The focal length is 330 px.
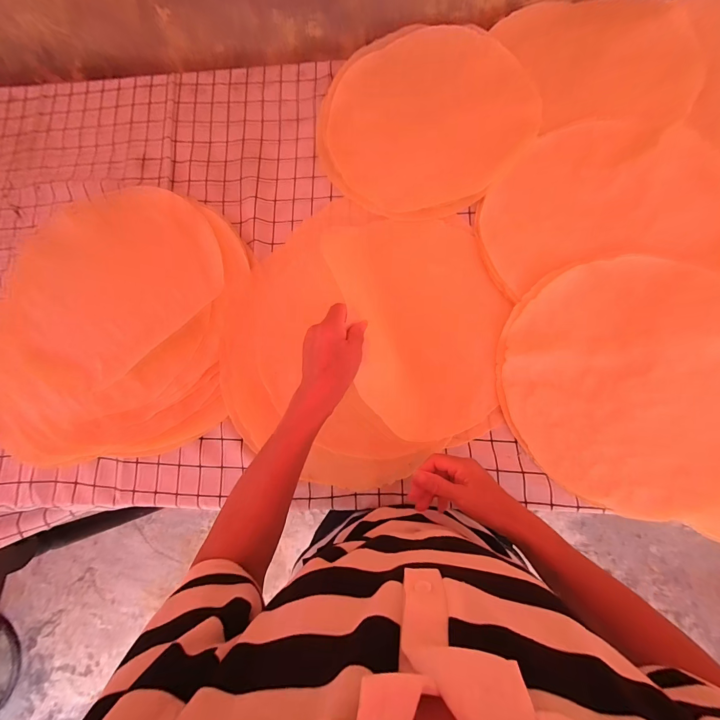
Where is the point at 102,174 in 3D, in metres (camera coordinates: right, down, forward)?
(-0.474, -0.342, 0.601)

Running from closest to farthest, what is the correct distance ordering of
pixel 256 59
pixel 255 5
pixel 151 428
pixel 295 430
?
1. pixel 295 430
2. pixel 151 428
3. pixel 255 5
4. pixel 256 59

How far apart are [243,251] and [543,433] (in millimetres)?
549

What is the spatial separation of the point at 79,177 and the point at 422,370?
2.358ft

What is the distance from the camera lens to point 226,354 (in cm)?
51.0

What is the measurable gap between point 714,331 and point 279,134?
29.80 inches

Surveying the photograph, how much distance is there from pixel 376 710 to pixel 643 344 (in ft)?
1.800

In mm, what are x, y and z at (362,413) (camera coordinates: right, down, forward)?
(4, 78, 474)

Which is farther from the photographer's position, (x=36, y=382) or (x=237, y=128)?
(x=237, y=128)

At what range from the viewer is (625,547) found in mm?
1106

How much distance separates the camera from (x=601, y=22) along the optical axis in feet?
1.825

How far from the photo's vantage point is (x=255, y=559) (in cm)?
33.8

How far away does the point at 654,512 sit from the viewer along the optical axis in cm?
44.1

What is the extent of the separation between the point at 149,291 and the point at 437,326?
0.480 m

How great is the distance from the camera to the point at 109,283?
21.49 inches

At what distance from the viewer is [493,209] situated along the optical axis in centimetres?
53.4

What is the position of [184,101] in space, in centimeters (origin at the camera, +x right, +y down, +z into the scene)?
(-33.5, -49.4, 62.4)

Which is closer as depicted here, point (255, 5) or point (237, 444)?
point (237, 444)

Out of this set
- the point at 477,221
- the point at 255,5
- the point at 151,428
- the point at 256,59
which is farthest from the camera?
the point at 256,59

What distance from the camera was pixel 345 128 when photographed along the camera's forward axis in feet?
1.912

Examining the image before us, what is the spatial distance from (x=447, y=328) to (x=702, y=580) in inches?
54.73

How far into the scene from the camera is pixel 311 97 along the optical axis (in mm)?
605

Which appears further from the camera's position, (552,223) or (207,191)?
(207,191)
